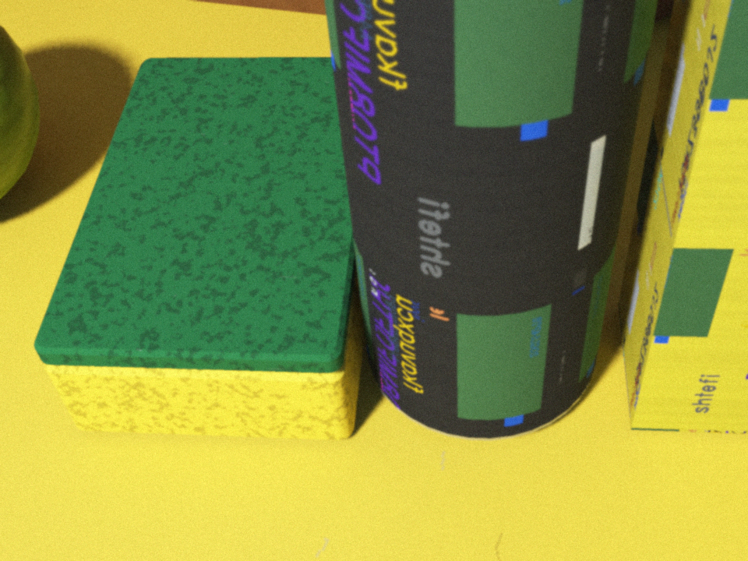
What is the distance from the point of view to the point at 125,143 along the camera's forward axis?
244 mm

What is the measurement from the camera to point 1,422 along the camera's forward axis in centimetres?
23.1

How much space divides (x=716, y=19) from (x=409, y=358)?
0.089 meters

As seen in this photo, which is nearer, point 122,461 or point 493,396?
point 493,396

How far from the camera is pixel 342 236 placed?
218mm

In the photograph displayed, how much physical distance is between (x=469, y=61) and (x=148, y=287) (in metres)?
0.100

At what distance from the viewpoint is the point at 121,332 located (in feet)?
0.671

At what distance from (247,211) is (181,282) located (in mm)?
24

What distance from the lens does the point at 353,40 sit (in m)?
0.150

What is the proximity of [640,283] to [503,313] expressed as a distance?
0.042 meters

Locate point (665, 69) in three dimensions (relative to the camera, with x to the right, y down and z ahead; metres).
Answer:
(0.054, -0.039, 0.184)

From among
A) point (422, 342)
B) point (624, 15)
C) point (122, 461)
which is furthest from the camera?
point (122, 461)

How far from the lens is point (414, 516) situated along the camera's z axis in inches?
8.20

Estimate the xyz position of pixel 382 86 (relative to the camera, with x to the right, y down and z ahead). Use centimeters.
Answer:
(0.1, -2.9, 15.0)

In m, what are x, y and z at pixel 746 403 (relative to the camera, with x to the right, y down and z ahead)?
(0.077, 0.025, 0.206)

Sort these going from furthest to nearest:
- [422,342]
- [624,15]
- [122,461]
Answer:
[122,461] > [422,342] > [624,15]

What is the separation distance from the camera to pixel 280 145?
239 mm

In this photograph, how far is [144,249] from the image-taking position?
0.721ft

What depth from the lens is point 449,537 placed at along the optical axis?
205mm

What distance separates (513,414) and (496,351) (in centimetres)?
2.3

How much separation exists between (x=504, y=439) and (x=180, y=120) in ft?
0.366

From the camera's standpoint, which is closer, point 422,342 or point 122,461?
point 422,342

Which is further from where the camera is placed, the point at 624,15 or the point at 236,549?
the point at 236,549
